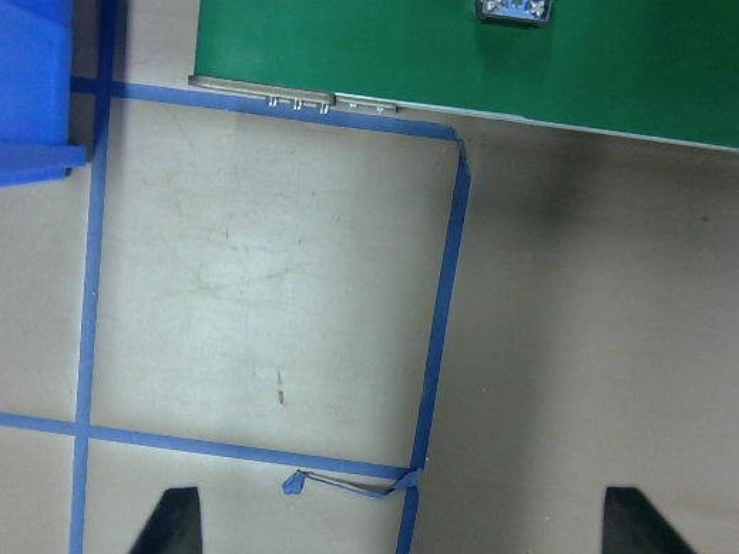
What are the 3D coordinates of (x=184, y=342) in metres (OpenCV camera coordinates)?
(-0.128, 0.045, 0.454)

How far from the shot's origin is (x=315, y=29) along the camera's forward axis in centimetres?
34.7

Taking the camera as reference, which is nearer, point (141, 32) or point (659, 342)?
point (141, 32)

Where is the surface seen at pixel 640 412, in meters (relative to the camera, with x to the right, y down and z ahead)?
(0.186, 0.093, 0.461)

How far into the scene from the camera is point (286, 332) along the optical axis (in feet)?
1.48

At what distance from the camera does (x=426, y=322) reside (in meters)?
0.45

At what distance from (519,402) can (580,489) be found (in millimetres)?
79

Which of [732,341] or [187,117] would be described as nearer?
[187,117]

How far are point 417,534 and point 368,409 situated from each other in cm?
10.2

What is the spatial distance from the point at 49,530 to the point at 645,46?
508 mm

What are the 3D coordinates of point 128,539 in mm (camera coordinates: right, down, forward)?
(-176, 192, 484)

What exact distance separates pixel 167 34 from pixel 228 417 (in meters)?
0.26

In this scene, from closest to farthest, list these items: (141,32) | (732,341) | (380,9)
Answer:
(380,9) < (141,32) < (732,341)

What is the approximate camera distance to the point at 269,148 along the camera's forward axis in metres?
0.43

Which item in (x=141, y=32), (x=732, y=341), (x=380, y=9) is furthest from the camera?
(x=732, y=341)

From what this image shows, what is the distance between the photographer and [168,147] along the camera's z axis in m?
0.43

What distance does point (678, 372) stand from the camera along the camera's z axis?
1.493 feet

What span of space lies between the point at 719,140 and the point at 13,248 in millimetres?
440

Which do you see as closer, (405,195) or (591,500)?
(405,195)

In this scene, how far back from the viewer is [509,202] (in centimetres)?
43.3

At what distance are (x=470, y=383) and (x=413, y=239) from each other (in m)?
0.11

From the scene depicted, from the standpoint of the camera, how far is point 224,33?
348mm

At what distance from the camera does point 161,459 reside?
47.1 centimetres
